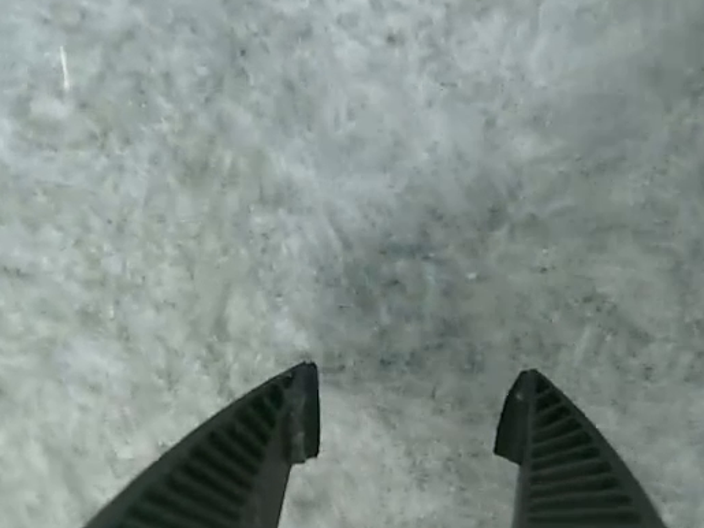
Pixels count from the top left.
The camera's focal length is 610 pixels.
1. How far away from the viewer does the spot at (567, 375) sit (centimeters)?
13.2 cm
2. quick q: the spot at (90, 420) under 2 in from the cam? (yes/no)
no
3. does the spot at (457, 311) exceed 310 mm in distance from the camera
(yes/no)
no
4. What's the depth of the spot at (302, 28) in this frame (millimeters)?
116 mm
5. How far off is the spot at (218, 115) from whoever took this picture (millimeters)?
119 mm
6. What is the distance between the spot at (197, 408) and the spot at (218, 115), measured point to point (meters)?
0.061 m
